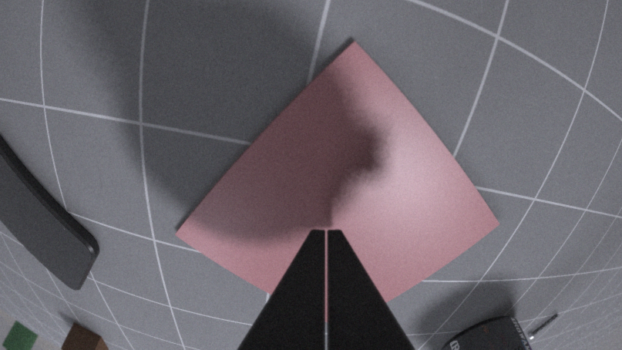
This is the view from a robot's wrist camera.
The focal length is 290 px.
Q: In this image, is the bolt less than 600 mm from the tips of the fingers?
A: yes
